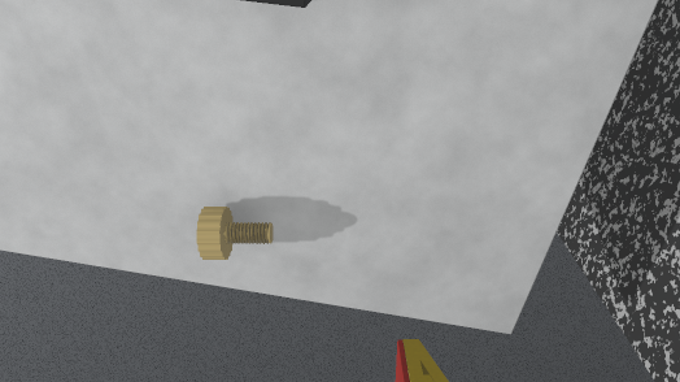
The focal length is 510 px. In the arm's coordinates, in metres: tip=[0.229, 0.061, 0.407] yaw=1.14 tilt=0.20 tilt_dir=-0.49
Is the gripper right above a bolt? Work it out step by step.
Bolt: at (226, 233)
Where the gripper would land: (313, 57)
Offset right in the picture ≈ -0.077 m
Offset up in the picture ≈ -0.149 m
Picture right, in the arm's axes = (cos(yaw), sin(yaw)) = (cos(1.14), sin(1.14)) = (0.418, 0.909)
Picture up, in the arm's axes = (-sin(yaw), cos(yaw)) = (-0.909, 0.418)
Move = offset right * picture right + offset up * picture up = -0.077 * (0.418, 0.909) + (-0.149) * (-0.909, 0.418) = (0.103, -0.132) m
Target = tip + move = (0.229, 0.061) + (0.103, -0.132) = (0.332, -0.071) m
Distance to move = sqrt(0.103^2 + (-0.132)^2) = 0.167 m
Lined up (within 0.02 m)? 0.167 >= 0.02, so no
